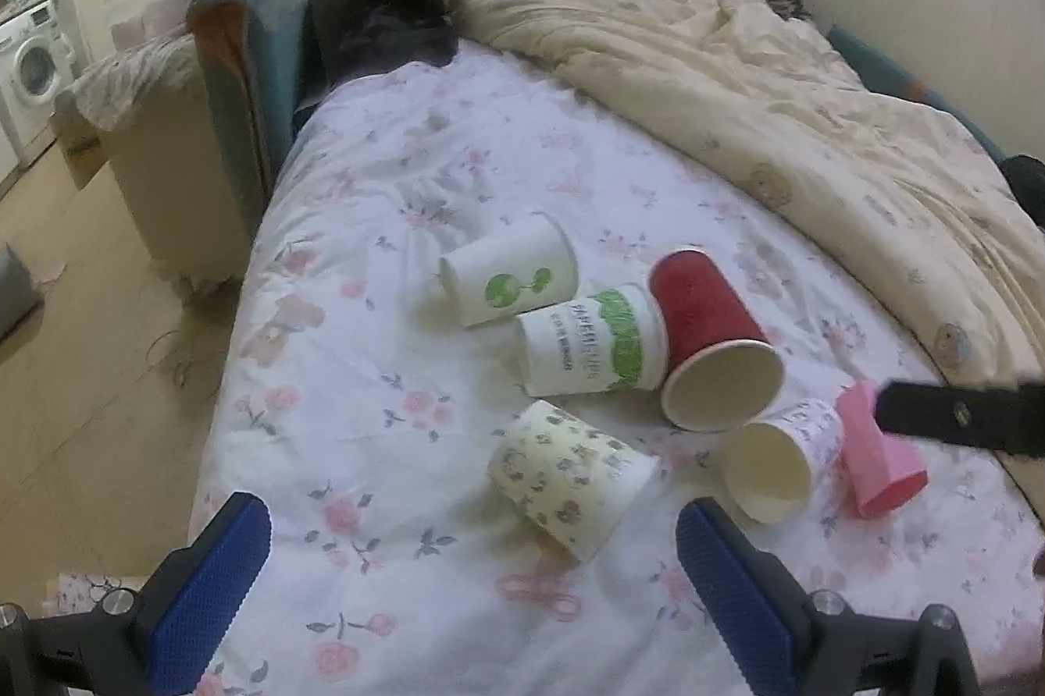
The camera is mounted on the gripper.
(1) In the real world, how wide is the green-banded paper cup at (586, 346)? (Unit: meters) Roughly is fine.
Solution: 0.06
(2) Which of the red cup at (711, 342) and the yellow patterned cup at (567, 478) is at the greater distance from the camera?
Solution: red cup
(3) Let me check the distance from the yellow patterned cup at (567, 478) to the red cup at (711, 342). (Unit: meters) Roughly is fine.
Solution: 0.13
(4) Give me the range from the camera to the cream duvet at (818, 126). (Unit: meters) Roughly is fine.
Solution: 0.60
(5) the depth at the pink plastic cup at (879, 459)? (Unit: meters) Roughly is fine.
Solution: 0.25
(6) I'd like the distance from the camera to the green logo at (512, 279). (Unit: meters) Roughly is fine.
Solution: 0.31
